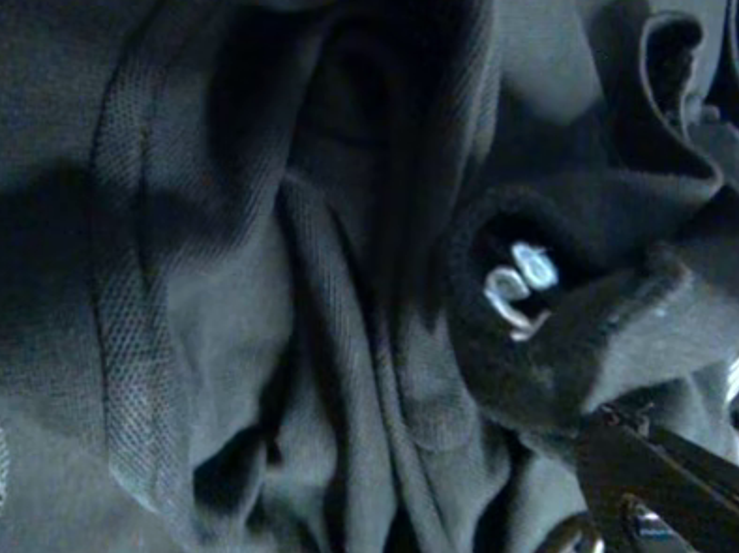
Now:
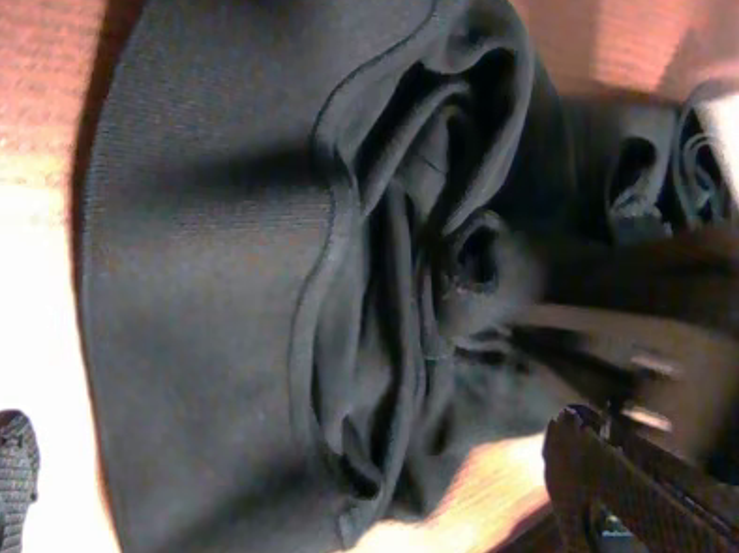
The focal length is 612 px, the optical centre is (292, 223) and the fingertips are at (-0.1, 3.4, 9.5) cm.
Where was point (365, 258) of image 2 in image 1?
[275, 290]
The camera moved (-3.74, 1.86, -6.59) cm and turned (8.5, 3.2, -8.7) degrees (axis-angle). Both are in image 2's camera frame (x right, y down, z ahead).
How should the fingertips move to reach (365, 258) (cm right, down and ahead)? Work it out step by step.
In image 1: (275, 290)
Lens distortion: small
Corrected for the turn = (275, 290) rotated by (-8.5, -3.2, 8.7) degrees = (223, 378)
Shift in x = 223 − 365 = -142 px
Pixels from centre = 223 − 292 = -69 px
Depth = (focal length × move right − pixels from centre × move ahead) / shift = (612 × (-3.74) − (-69) × (-6.59)) / (-142) = (-2288.88 − 454.71) / (-142) = -2743.59 / (-142) = 19.3 cm
Right of the camera = (x − centre x) × depth / focal length = (365 − 292) × 19.3 / 612 = 2.3 cm
Down from the camera = (y − centre y) × depth / focal length = (258 − 223) × 19.3 / 612 = 1.1 cm
From the fingertips = (right, down, depth) − fingertips = (2.3, 1.1, 19.3) − (-0.1, 3.4, 9.5) = (2.4, -2.3, 9.8) cm
Is that point where the fingertips would close? no
